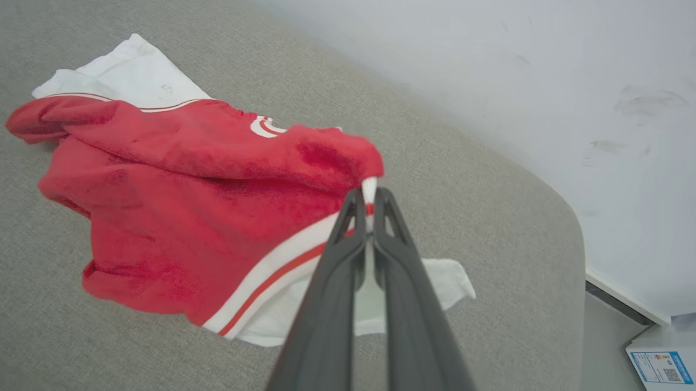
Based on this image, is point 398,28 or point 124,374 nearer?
point 124,374

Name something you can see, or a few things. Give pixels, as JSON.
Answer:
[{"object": "garment", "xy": [203, 201]}]

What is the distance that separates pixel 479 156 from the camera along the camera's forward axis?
432 mm

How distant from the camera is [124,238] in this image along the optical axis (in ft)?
0.724

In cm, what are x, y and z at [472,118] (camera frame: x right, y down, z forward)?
(24.1, -14.9, 57.5)

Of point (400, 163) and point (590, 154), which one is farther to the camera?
point (590, 154)

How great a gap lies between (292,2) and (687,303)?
1.110 m

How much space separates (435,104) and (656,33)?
33.4cm

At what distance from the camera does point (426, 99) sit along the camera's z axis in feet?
1.947

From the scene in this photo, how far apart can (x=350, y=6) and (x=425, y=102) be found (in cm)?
22.3

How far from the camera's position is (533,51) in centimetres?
43.9

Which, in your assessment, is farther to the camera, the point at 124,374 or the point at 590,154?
the point at 590,154

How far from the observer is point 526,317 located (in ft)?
1.088

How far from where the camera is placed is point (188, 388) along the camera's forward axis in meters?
0.244

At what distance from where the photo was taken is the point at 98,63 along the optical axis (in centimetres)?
32.8

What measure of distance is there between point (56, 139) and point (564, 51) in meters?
0.617

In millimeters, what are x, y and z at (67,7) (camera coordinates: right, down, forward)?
(-336, -225, 360)

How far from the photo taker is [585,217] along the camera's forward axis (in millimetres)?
619
